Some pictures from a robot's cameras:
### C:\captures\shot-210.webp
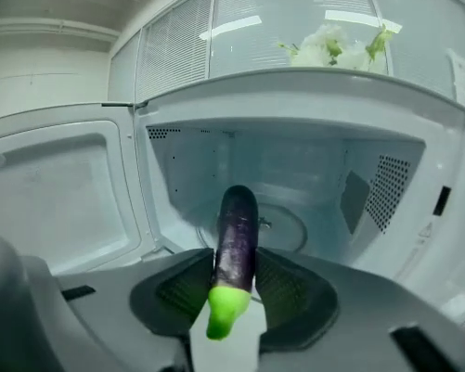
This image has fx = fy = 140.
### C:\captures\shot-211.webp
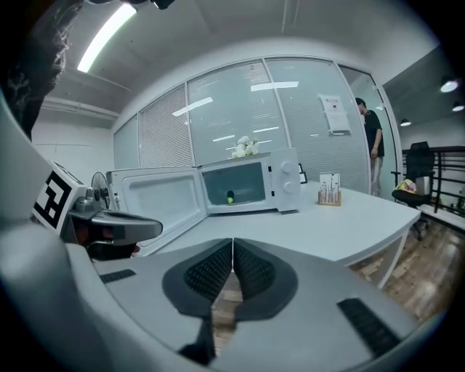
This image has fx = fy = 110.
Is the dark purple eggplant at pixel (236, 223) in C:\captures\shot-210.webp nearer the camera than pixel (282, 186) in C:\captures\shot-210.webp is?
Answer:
Yes.
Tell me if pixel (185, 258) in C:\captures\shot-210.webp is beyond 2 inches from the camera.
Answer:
Yes.
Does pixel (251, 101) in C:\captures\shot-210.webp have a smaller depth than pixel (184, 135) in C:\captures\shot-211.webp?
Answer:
Yes.
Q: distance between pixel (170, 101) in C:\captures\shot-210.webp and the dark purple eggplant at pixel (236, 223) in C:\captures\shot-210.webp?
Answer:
5.6 inches.
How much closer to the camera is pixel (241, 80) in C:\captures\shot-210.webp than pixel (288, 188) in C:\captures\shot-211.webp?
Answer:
11.7 inches.
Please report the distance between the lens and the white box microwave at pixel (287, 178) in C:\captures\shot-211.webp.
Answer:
15.2 inches.
